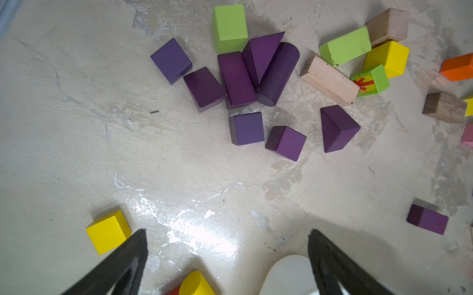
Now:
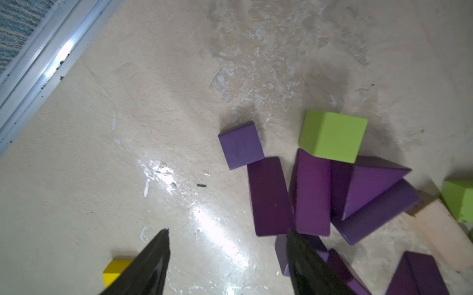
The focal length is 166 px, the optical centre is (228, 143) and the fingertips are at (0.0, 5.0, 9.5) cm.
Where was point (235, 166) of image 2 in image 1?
[174, 80]
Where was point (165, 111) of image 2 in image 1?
[101, 57]
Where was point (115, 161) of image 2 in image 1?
[68, 117]
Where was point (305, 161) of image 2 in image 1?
[224, 59]
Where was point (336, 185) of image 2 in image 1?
[249, 66]
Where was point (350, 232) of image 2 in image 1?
[270, 92]
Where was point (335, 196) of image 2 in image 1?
[252, 73]
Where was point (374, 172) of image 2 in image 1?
[263, 40]
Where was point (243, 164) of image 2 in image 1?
[180, 76]
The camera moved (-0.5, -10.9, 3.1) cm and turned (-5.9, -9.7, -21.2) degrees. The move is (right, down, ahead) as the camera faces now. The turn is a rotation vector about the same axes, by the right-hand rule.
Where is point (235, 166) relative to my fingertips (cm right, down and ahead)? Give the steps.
Same point in image 1: (174, 80)
Lens distortion: small
With the camera's turn undone = (174, 80) rotated by (5.9, 9.7, 21.2) degrees = (231, 51)
Parallax in y = 51 − 166 = -115 px
Pixels from centre = 51 − 143 = -92 px
Depth = (focal length × move down − pixels from centre × move ahead) ÷ parallax = (166 × (-10.9) − (-92) × 3.1) ÷ (-115) = (-1809.4 − (-285.2)) ÷ (-115) = -1524.2 ÷ (-115) = 13.3 cm
Right of the camera = (x − centre x) × depth ÷ focal length = (235 − 228) × 13.3 ÷ 166 = 0.6 cm
Down from the camera = (y − centre y) × depth ÷ focal length = (166 − 143) × 13.3 ÷ 166 = 1.8 cm
Offset = (right, down, depth) − fingertips = (0.6, 1.8, 13.3) − (0.0, 5.0, 9.5) = (0.6, -3.2, 3.8) cm
Between the fingers? no
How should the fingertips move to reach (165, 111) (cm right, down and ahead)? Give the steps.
Same point in image 1: (101, 57)
Lens distortion: small
With the camera's turn undone = (101, 57) rotated by (5.9, 9.7, 21.2) degrees = (173, 8)
Parallax in y = 8 − 111 = -103 px
Pixels from centre = 8 − 143 = -135 px
Depth = (focal length × move down − pixels from centre × move ahead) ÷ parallax = (166 × (-10.9) − (-135) × 3.1) ÷ (-103) = (-1809.4 − (-418.5)) ÷ (-103) = -1390.9 ÷ (-103) = 13.5 cm
Right of the camera ≈ -5.2 cm
Down from the camera ≈ -2.4 cm
Offset = (right, down, depth) − fingertips = (-5.2, -2.4, 13.5) − (0.0, 5.0, 9.5) = (-5.2, -7.4, 4.0) cm
Between the fingers? no
